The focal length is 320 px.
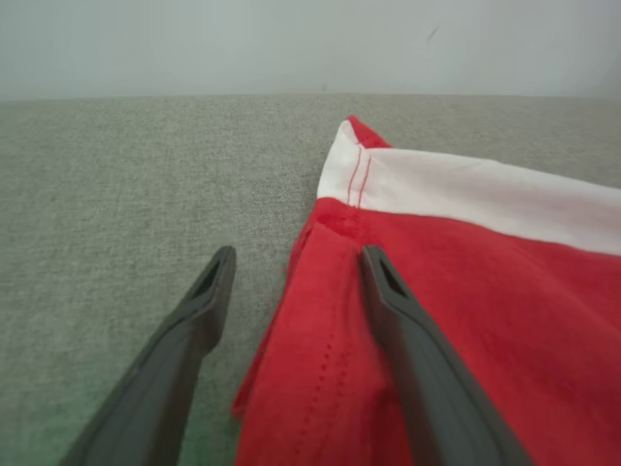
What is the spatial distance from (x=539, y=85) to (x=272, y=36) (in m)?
0.322

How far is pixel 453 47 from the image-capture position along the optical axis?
0.317m

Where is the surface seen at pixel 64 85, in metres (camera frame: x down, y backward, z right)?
(-0.129, -0.253, -0.214)

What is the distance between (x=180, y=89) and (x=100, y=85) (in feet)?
0.222

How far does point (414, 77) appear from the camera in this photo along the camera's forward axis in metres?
0.333

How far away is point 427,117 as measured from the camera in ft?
0.718

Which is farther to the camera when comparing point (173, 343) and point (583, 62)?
point (583, 62)

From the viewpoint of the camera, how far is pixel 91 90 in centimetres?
26.3

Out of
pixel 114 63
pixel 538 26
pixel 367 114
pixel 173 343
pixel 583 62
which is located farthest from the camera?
pixel 583 62

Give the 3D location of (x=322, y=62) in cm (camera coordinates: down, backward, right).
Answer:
(-16.2, -29.8, 1.1)

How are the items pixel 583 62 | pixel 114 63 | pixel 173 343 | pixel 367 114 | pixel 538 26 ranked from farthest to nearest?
pixel 583 62 → pixel 538 26 → pixel 114 63 → pixel 367 114 → pixel 173 343

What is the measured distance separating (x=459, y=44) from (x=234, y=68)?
226 millimetres

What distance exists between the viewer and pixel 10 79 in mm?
239

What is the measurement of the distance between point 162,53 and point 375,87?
209 mm

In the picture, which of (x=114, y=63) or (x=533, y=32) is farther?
(x=533, y=32)

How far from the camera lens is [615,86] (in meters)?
0.394

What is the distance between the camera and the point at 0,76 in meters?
0.235

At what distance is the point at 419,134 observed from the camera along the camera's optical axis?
19.7 centimetres

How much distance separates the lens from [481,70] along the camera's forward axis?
1.131 ft

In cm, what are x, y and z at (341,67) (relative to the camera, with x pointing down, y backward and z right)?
(-16.1, -30.7, 2.9)

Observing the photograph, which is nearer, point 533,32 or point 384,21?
point 384,21

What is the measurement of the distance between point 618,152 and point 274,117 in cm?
24.6

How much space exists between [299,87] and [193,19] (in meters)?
0.111
